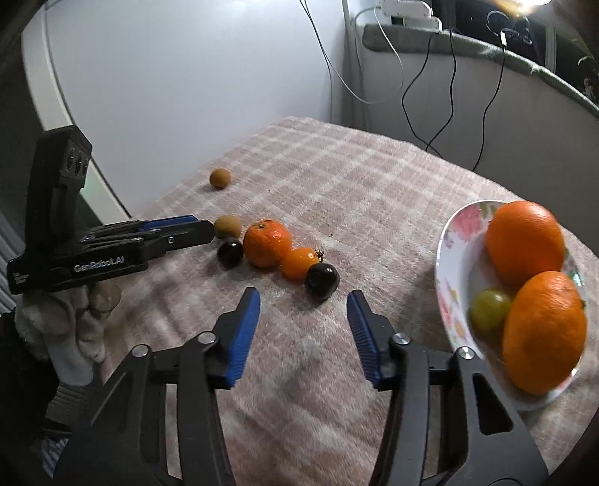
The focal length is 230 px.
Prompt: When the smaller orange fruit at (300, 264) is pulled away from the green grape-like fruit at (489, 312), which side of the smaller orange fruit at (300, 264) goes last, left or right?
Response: right

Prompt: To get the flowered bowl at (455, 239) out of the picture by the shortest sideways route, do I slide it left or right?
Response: right

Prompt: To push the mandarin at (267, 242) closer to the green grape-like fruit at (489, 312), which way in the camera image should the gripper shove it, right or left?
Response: right

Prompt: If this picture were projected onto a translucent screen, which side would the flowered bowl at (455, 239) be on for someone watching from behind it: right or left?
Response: left

